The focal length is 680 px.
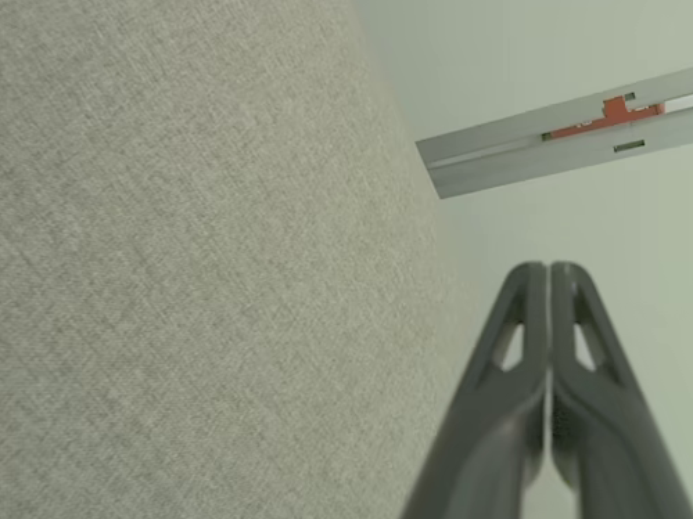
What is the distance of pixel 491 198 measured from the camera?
79.0 centimetres

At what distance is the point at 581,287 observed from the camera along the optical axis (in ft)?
0.299

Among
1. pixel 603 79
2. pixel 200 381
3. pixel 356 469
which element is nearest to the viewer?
pixel 200 381

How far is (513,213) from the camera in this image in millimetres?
791

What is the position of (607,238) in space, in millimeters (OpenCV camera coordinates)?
(311, -25, 768)

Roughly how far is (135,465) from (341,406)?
0.103 metres

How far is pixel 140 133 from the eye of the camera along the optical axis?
0.235m

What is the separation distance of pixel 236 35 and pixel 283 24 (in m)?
0.042

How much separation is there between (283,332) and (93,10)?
0.125 m

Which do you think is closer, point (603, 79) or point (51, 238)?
point (51, 238)

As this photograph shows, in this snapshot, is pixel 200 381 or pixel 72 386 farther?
pixel 200 381

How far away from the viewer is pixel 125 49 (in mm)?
237

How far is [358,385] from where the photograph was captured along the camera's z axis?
1.018 ft

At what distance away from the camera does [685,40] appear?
62.9 cm

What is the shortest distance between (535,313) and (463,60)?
0.678m

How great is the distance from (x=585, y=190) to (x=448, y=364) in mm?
434

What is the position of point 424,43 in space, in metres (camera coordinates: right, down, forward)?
(0.084, -0.233, 0.724)

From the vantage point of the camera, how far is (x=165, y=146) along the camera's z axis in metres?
0.243

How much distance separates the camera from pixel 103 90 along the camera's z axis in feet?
0.742

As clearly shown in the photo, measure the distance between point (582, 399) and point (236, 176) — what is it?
0.697 ft

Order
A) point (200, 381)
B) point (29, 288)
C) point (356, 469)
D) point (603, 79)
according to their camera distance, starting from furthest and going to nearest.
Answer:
1. point (603, 79)
2. point (356, 469)
3. point (200, 381)
4. point (29, 288)

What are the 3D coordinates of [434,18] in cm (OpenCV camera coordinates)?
(9.2, -25.4, 70.6)
